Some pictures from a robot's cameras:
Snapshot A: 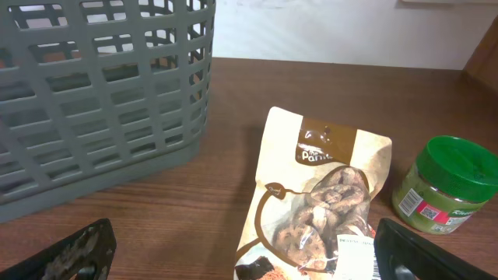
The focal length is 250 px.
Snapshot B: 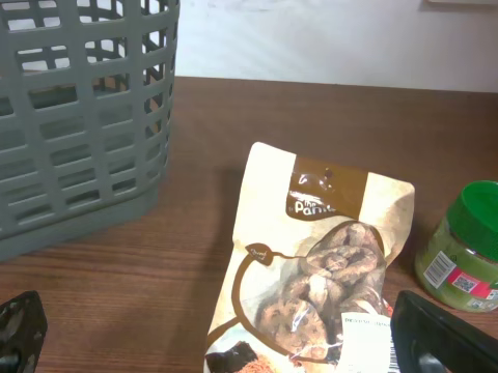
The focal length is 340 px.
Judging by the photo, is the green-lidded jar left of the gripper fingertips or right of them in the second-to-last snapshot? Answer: Right
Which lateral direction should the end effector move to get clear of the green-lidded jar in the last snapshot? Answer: Left
